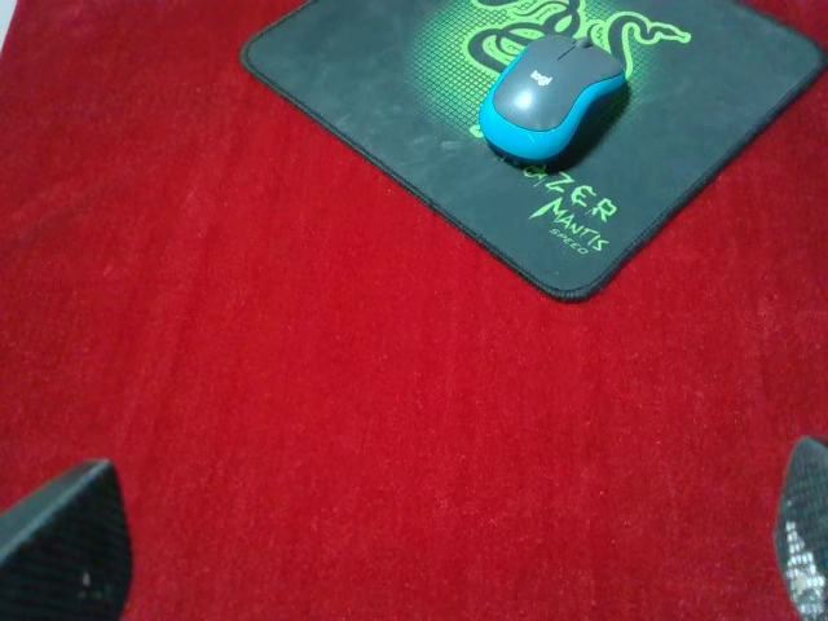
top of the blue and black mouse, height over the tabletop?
approx. 4.1 centimetres

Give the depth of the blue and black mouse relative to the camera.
approx. 41.9 centimetres

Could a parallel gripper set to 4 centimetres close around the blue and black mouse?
no

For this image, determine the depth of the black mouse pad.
approx. 47.8 centimetres

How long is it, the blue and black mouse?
approx. 8.2 centimetres

